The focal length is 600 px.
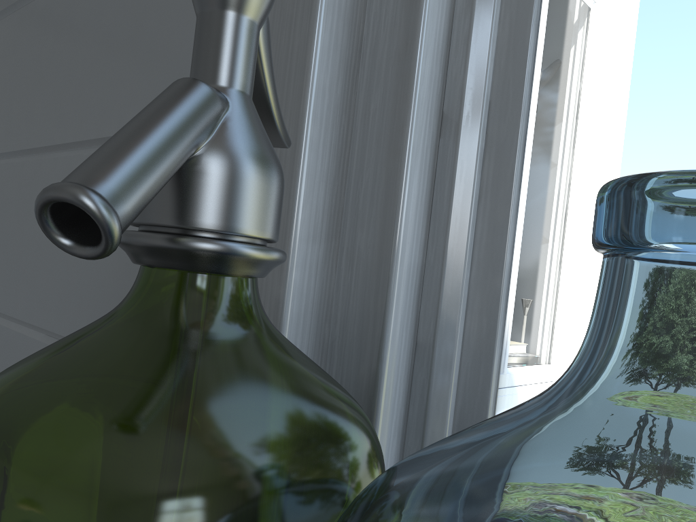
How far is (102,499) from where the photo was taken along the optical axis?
3.59m

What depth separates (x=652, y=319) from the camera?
7194mm

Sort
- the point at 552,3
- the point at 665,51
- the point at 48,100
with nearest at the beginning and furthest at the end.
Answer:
the point at 665,51
the point at 552,3
the point at 48,100

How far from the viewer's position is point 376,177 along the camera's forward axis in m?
0.28

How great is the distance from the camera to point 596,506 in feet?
22.0

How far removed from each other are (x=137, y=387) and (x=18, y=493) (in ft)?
2.50

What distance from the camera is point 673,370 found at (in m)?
7.12

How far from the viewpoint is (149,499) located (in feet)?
12.4

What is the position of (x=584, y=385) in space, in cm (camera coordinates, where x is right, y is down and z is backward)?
(217, 103, -551)

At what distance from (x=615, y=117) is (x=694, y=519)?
7573 mm

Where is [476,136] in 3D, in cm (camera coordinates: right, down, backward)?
(6, -6, -28)

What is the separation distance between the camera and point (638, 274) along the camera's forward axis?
271 inches

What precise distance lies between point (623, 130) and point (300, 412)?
3.22 meters

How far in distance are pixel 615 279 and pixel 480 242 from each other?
7.53ft

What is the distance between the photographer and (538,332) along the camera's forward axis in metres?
0.27

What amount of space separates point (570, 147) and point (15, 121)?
1.67ft

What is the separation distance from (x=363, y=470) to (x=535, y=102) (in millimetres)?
2646

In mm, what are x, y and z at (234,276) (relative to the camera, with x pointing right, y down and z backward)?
(-695, 31, -3701)

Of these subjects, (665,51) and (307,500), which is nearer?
(665,51)

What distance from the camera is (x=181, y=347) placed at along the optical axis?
11.6ft

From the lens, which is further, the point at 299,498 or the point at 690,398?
the point at 690,398

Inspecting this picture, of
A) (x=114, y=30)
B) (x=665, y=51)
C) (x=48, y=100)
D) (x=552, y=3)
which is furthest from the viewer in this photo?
(x=48, y=100)
